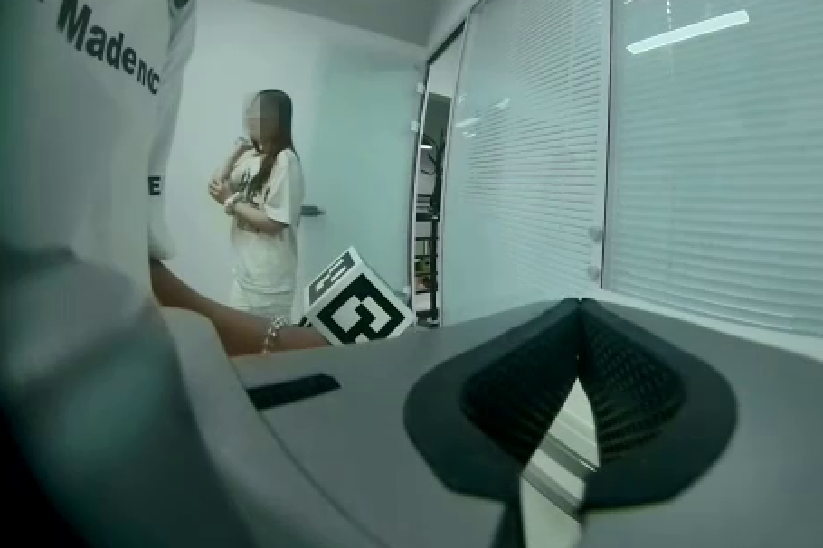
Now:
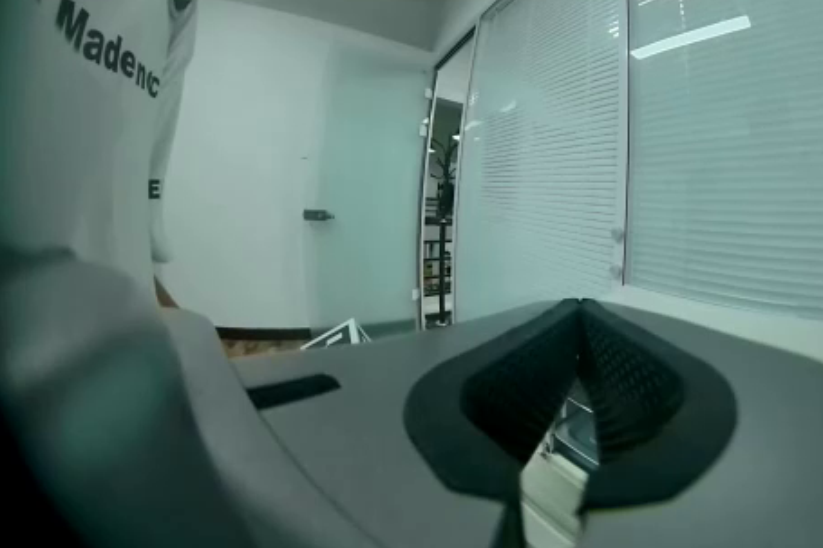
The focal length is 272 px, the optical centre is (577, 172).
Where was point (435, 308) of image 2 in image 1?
[426, 305]
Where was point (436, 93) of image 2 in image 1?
[428, 88]
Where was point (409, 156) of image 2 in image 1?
[400, 152]
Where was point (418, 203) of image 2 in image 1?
[409, 199]
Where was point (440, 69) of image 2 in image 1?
[432, 64]
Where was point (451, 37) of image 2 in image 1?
[443, 31]
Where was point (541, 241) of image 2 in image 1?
[525, 240]
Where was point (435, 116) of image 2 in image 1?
[426, 112]
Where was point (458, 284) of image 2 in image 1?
[445, 282]
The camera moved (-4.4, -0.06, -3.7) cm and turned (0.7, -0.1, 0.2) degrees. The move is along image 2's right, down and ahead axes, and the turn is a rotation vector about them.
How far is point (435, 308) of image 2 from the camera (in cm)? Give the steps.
Same point in image 1: (426, 305)
Lens distortion: too large to triangulate
Depth ~ 188.3 cm
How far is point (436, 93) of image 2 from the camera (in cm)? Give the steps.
Same point in image 1: (428, 88)
Lens distortion: too large to triangulate
Depth ~ 202.1 cm
